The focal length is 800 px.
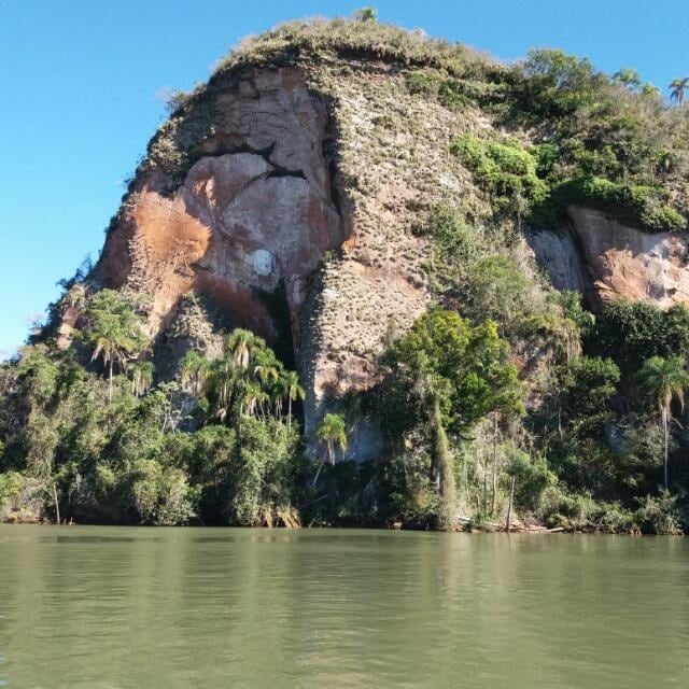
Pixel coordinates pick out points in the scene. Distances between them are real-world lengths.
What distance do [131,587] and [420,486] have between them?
2471cm

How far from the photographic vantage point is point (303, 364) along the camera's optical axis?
155 ft

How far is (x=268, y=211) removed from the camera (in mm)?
55812

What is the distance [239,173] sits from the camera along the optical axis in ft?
186

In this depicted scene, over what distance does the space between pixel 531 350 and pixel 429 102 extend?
20.7 meters

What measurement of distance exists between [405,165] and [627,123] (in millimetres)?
16629

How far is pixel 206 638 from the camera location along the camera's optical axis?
983 cm

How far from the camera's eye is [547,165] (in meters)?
56.4

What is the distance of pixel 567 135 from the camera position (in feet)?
191

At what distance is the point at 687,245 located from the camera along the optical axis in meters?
50.9

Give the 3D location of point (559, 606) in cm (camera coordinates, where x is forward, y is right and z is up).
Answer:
(1280, 344, -420)

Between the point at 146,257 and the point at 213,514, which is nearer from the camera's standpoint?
the point at 213,514

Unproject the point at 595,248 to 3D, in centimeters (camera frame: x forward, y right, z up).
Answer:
(5194, 1634, 626)

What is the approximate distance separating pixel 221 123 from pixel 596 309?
29.1 m

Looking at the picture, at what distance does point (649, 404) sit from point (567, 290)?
10779 millimetres

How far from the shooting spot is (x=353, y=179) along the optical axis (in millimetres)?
50562

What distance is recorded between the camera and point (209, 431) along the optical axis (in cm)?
4356

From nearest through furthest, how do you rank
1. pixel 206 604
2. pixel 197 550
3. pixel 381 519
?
pixel 206 604 → pixel 197 550 → pixel 381 519

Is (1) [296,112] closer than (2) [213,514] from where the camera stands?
No

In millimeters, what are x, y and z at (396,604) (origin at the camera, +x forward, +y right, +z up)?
(12727, 832, -4142)

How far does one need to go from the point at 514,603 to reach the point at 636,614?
1.92 metres

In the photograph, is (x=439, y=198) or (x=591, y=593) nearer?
(x=591, y=593)

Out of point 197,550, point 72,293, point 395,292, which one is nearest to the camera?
point 197,550
